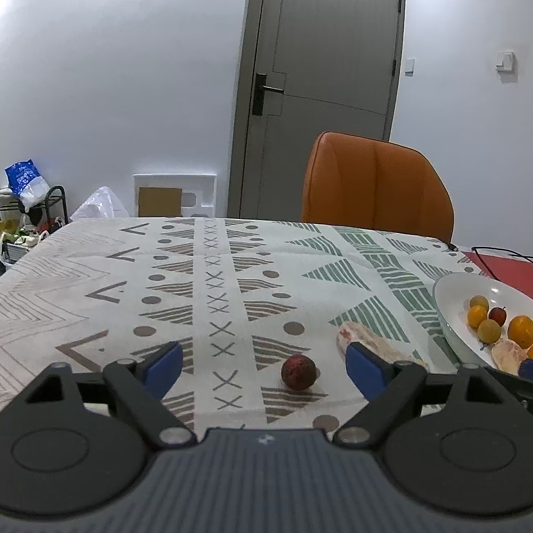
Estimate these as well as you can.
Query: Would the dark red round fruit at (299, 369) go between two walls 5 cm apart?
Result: Yes.
